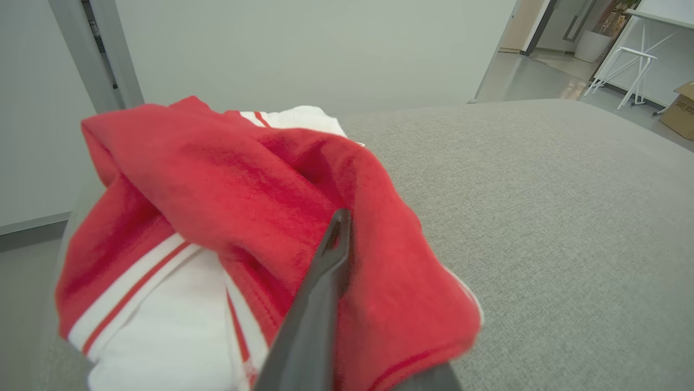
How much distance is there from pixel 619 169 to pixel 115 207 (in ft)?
1.771

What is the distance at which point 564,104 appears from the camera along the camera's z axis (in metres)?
0.569

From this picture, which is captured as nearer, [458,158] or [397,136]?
[458,158]

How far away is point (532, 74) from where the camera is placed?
275.8cm

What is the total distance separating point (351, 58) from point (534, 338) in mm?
626

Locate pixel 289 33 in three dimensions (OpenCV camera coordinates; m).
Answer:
(-0.112, -0.320, 0.527)

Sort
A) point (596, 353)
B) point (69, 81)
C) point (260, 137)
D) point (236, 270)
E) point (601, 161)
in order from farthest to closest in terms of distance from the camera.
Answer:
point (69, 81) > point (601, 161) > point (596, 353) > point (260, 137) > point (236, 270)

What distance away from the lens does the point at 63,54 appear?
382 mm

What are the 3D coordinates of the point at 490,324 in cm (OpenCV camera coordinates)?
(9.3, 8.3, 16.8)

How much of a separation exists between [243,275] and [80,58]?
0.541m

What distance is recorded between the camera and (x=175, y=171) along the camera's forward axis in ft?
0.346

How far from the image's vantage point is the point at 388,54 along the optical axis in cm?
66.5

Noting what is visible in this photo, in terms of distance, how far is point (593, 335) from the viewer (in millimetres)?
170

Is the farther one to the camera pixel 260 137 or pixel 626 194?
pixel 626 194

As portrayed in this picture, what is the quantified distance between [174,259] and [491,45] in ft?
3.326

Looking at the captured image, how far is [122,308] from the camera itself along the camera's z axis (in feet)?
0.330

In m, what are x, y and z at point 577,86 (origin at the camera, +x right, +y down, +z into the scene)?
(2.471, -1.151, 2.725)

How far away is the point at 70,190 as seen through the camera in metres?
0.501

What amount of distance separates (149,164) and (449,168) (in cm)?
27.5

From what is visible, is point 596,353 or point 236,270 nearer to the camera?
point 236,270

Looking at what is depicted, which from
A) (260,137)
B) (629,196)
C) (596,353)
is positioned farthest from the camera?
(629,196)

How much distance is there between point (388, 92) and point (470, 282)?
0.653 meters

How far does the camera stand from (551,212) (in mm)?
262
